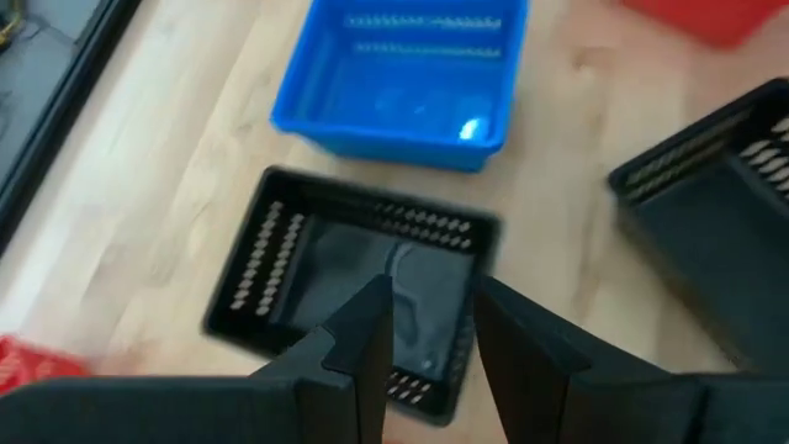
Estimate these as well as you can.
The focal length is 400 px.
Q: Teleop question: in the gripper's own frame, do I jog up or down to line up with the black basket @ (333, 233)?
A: down
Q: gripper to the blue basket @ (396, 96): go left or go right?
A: left
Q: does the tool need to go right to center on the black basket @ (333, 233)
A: No.
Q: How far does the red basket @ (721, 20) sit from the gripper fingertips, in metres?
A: 0.297
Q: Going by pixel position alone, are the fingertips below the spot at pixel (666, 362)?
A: No.
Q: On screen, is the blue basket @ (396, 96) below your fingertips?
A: No.
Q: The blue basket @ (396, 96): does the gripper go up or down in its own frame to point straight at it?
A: up
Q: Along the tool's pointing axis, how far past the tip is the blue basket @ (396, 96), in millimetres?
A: 240
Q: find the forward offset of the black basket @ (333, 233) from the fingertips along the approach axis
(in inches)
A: 7.1
